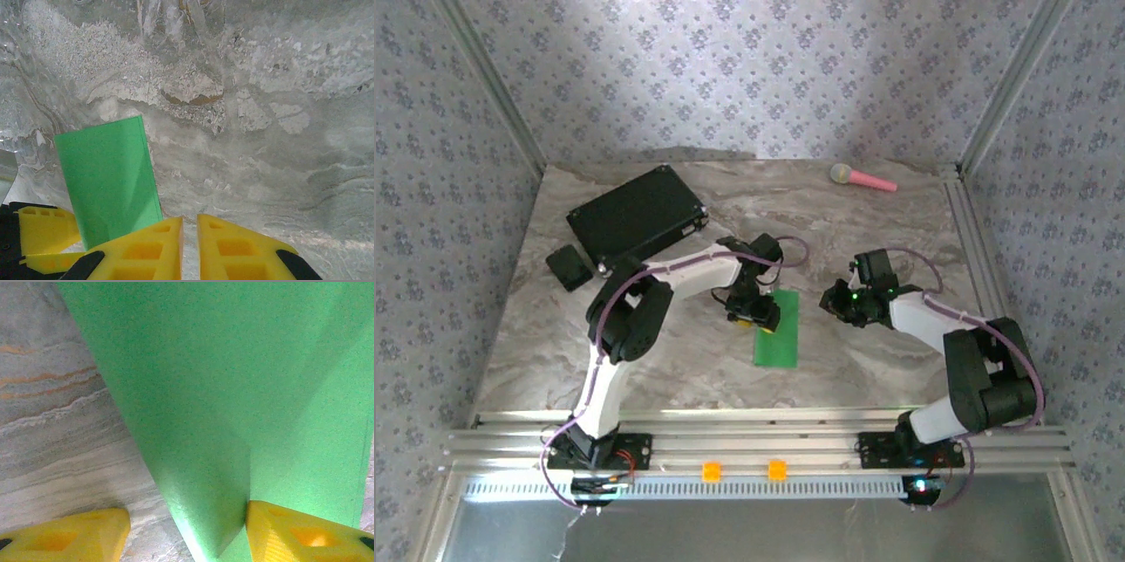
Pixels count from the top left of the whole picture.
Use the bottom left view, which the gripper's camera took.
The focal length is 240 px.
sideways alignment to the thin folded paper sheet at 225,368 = Right by 12 mm.
